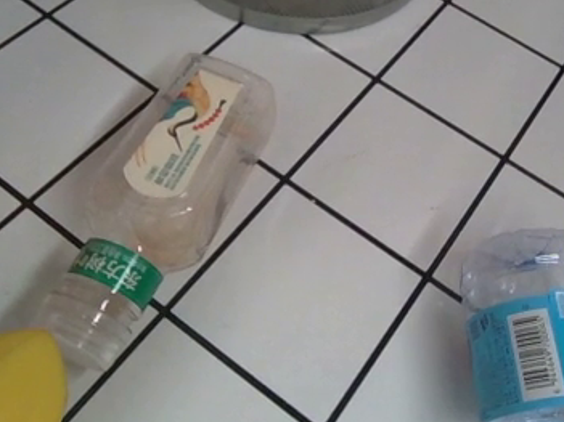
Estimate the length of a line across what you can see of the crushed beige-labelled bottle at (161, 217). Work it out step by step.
Actual size ≈ 6.5 cm
Edge pixels: (94, 179), (210, 244)
Size in pixels = √((210 − 94)² + (244 − 179)²) = 133 px
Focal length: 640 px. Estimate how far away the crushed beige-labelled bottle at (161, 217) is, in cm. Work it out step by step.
Distance from the camera = focal length × actual size ÷ size in pixels = 640 × 6.5 ÷ 133 = 31.3 cm
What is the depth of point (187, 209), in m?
0.30
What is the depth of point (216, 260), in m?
0.34
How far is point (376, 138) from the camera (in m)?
0.40
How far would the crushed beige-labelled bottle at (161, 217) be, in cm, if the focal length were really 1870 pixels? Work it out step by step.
Distance from the camera = focal length × actual size ÷ size in pixels = 1870 × 6.5 ÷ 133 = 91.4 cm
